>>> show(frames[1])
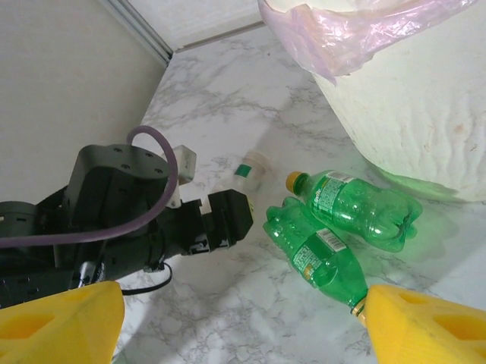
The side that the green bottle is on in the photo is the right.
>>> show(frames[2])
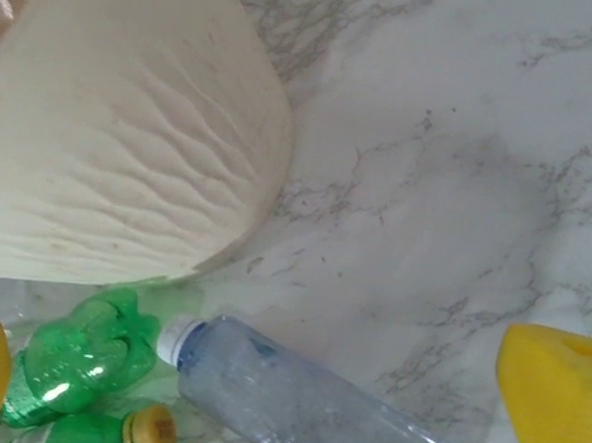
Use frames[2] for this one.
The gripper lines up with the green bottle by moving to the left.
